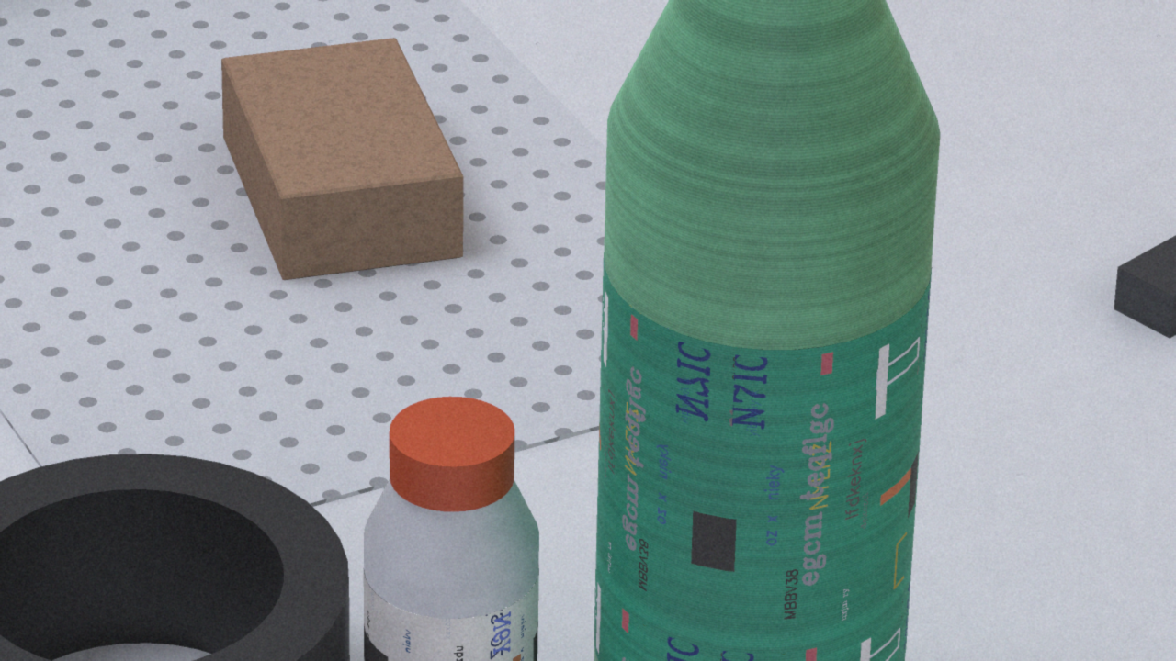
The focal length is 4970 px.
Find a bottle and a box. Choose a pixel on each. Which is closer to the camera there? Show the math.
Bottle: at (451, 542), depth ≈ 118.2 cm
Box: at (342, 159), depth ≈ 142.2 cm
Compare the depths: 118.2 < 142.2
Closer to the camera: bottle
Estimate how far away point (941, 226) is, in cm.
145.5
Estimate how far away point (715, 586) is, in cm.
116.0
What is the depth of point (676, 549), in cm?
115.9
